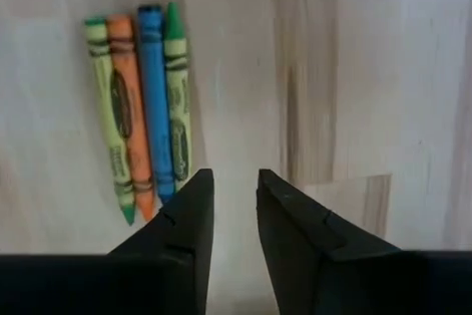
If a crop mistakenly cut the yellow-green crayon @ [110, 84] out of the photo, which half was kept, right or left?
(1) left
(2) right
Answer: 2
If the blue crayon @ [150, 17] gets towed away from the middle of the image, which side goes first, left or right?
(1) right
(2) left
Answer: 2
